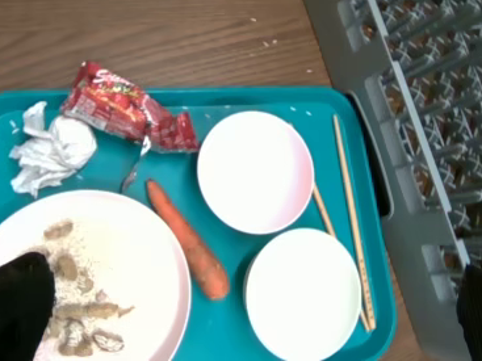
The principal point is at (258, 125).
(1) The red wrapper's position minus the fingertip position, in camera axes x right, y down, z forward, units of centimeters: what is it?
Solution: [-14.0, -5.5, 30.6]
(2) I'm trying to figure out where the white tissue is compared to the tips of the gripper fingers. Can you give me x, y, z in centimeters? The axes follow the camera: x right, y down, z forward.
Solution: [-17.6, -1.1, 27.8]
